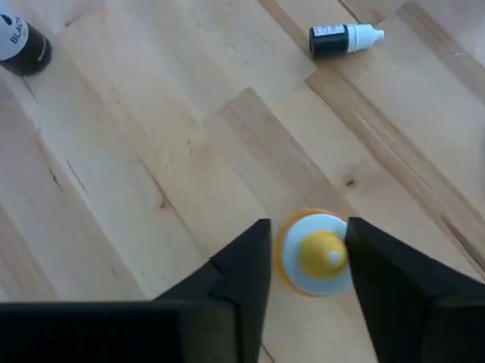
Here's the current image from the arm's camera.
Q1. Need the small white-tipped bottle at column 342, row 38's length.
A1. 0.050 m.

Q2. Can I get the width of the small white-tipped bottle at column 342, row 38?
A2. 0.016 m.

